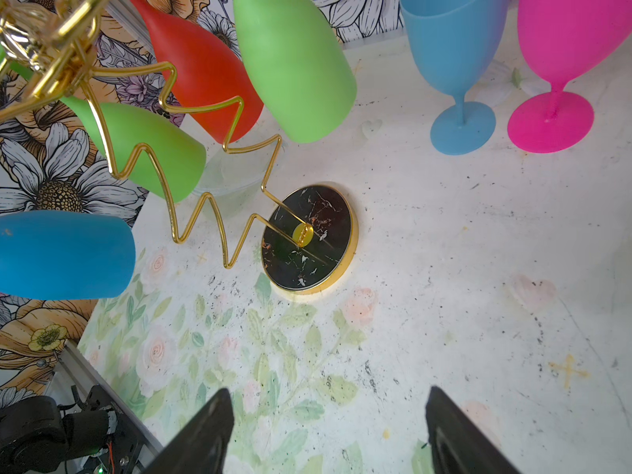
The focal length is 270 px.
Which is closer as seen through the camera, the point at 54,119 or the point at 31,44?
the point at 31,44

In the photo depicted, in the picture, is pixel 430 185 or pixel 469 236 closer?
pixel 469 236

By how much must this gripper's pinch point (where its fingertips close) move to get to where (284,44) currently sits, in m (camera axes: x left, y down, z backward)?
(0.025, -0.183, -0.106)

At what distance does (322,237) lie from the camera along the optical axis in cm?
36.5

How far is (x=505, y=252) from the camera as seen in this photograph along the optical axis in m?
0.266

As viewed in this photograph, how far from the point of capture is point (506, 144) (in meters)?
0.306

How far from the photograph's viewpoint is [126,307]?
58.7 cm

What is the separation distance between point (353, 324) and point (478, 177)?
0.728ft

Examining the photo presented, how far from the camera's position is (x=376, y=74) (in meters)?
0.454

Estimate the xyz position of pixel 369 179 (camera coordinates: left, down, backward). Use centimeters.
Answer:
(-7.7, -7.6, -38.5)

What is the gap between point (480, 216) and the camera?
0.291 meters

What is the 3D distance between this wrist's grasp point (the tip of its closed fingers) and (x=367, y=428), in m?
0.234

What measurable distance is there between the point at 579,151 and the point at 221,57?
14.84 inches

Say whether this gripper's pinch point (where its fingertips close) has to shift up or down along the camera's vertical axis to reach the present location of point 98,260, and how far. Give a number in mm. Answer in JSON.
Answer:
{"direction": "up", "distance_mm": 35}

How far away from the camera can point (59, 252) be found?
23.0 centimetres

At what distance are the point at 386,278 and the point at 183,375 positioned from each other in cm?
36.2

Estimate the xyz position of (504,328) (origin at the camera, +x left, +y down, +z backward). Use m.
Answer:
(-0.183, 0.083, -0.245)

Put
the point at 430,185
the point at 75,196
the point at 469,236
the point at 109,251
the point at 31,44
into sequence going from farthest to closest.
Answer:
the point at 75,196
the point at 430,185
the point at 469,236
the point at 109,251
the point at 31,44

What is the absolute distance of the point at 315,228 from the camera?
378mm

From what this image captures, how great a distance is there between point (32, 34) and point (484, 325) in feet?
1.251

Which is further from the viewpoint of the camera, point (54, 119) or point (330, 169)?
point (54, 119)

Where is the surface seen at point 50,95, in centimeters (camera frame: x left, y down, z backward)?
(14.4, -7.2, -15.5)

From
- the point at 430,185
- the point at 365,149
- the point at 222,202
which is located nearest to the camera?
the point at 430,185

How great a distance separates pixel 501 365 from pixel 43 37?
0.394 metres

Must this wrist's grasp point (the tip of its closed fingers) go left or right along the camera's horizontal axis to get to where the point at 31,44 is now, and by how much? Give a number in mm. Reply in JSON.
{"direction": "left", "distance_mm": 156}

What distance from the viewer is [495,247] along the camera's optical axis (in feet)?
0.896

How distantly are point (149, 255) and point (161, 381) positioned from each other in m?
0.271
